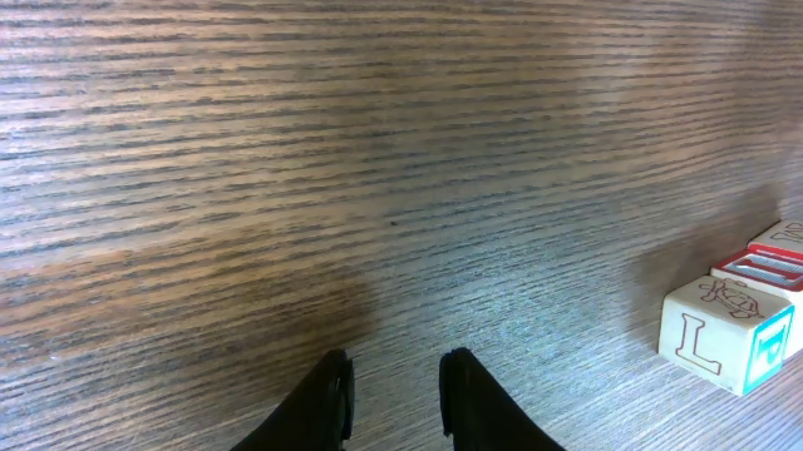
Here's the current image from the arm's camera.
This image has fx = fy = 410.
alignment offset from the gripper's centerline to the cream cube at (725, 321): 11.7 cm to the right; 2.2 cm down
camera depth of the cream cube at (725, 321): 14.4 cm
